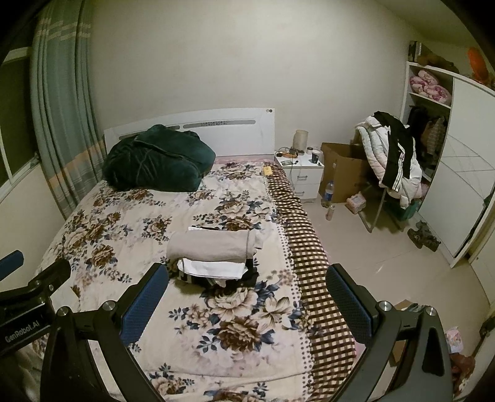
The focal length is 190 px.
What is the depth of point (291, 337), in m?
0.547
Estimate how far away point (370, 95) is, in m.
1.611
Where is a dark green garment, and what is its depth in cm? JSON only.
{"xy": [164, 159], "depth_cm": 131.4}
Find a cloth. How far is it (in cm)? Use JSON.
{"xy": [238, 246], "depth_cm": 68.7}
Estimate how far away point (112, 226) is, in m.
0.968
